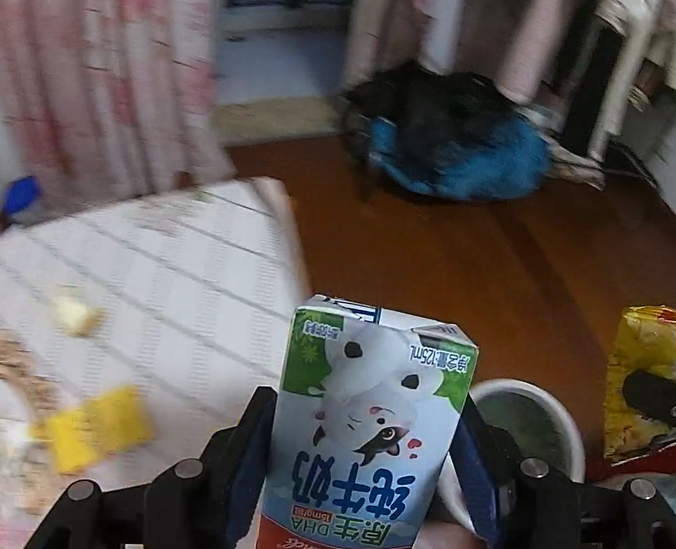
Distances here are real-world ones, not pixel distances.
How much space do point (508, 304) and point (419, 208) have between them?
0.390 m

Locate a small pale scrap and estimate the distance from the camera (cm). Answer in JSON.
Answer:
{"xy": [75, 313], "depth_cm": 33.6}

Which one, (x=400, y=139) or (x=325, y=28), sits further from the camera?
(x=325, y=28)

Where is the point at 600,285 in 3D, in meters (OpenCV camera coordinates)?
(0.846, 0.027, 1.037)

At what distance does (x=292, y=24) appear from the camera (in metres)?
2.106

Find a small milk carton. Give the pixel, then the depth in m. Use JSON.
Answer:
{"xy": [363, 432], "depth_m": 0.093}

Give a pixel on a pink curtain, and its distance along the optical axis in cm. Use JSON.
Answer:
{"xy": [94, 26], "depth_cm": 61.4}

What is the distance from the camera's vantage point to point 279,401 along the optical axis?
0.097 m

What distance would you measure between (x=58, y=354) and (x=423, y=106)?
3.220 ft

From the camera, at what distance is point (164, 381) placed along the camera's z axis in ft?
1.024

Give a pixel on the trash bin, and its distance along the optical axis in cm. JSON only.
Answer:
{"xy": [557, 420], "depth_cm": 50.6}

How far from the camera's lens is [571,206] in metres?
1.256

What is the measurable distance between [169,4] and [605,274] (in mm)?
1496

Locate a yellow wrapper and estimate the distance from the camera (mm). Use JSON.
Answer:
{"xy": [100, 426], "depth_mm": 266}

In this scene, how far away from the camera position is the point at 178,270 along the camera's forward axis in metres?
0.384

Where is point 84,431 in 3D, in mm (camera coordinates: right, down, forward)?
(-224, 133, 262)

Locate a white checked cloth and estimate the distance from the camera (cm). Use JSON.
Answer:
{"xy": [169, 307], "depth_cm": 35.7}

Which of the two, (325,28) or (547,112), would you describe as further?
(325,28)

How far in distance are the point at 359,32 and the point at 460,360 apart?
122.1cm

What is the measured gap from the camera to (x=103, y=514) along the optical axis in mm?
62

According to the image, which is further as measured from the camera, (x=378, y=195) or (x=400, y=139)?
(x=378, y=195)

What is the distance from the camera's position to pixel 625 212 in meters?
1.317

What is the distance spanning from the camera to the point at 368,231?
1048 mm
